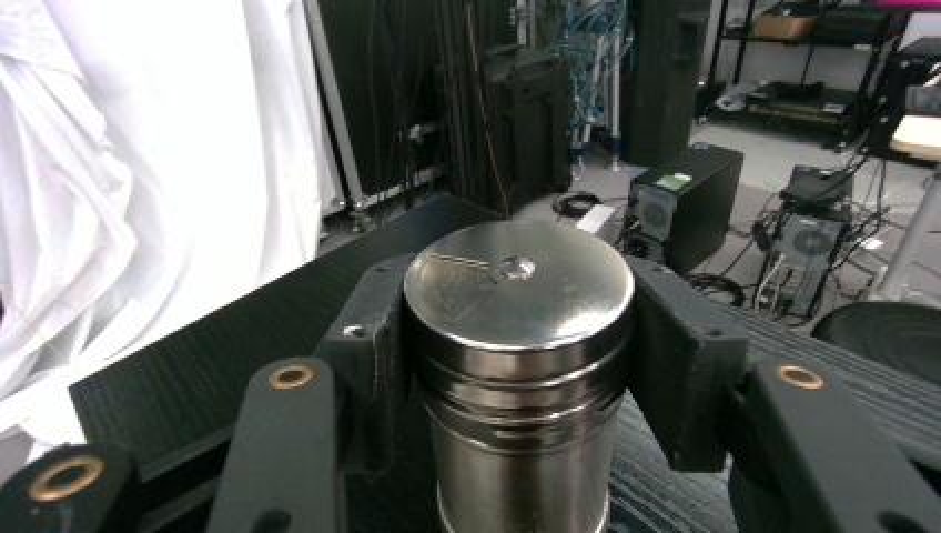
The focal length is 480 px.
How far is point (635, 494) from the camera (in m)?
0.133
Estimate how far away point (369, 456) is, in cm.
7.5
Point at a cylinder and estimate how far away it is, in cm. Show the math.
Location: (520, 283)
Endpoints: (418, 376), (624, 376)
Span in the image = 624 - 418 = 206 px
Physical span ~ 3.4 cm
Depth = focal length * physical span / span in the image = 480 * 3.4 / 206 = 7.9 cm
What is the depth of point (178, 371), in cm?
18.9
